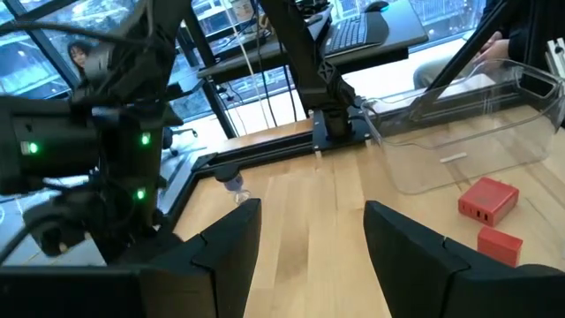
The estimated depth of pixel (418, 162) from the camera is 41 centimeters.
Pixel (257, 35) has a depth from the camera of 103 centimeters.
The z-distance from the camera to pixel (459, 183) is 44 centimeters.
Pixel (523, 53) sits 50 centimeters from the camera.
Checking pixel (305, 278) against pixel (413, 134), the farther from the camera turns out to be pixel (413, 134).
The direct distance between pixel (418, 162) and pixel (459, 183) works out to 9 centimeters.
